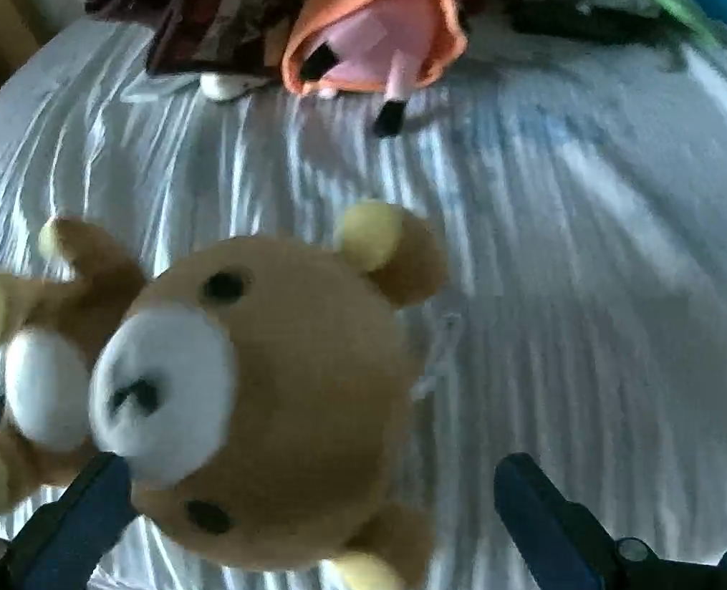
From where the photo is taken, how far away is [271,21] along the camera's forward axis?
277mm

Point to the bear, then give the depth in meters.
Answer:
[265, 410], 0.107 meters

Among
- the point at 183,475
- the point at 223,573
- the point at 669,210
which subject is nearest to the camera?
the point at 183,475

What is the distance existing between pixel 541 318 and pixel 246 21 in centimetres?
26.6

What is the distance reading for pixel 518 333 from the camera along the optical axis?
0.659 feet

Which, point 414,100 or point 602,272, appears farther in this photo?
point 414,100

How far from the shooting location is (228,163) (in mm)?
283

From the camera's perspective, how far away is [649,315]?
0.197 metres

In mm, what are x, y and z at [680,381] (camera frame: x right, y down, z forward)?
(161, 40, 178)

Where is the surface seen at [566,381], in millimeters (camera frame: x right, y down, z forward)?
(95, 38, 187)

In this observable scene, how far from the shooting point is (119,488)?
8.9 cm

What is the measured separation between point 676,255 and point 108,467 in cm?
27.9

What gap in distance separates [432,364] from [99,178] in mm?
285

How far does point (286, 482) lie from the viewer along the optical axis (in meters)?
0.106

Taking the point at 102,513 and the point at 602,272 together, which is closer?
the point at 102,513

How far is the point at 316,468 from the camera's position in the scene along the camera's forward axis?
0.109 meters

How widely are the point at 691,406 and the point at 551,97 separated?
228 millimetres

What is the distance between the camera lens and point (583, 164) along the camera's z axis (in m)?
0.249
